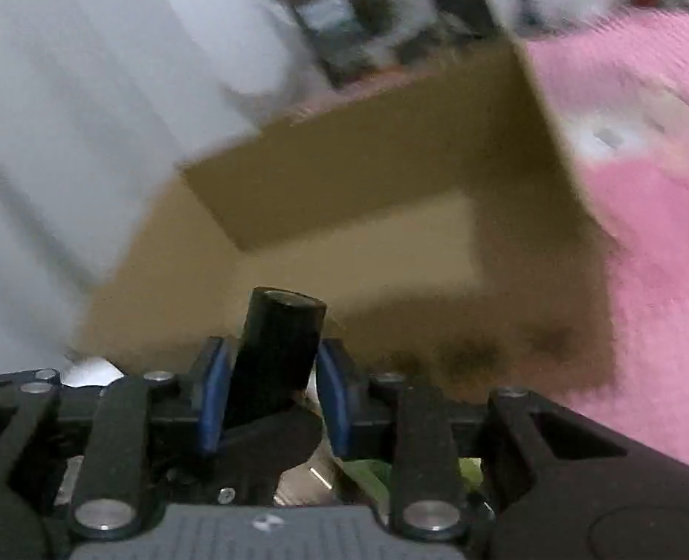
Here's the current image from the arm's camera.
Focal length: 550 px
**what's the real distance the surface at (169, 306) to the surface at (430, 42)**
about 39.5in

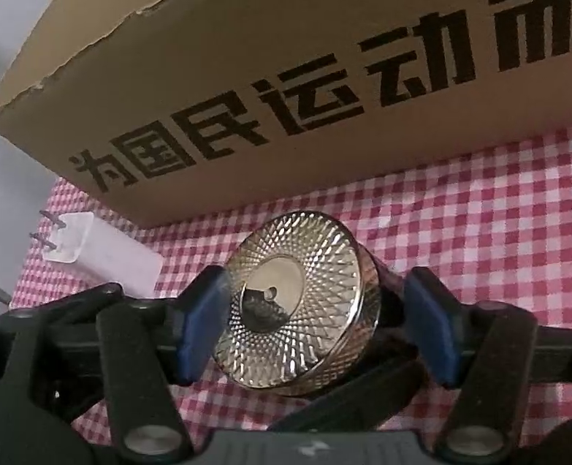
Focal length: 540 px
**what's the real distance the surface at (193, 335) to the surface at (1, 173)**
about 55.0in

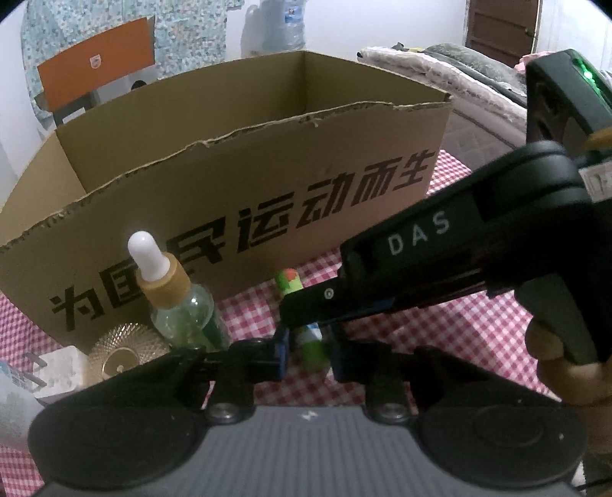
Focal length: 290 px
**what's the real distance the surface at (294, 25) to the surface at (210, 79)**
about 62.4in

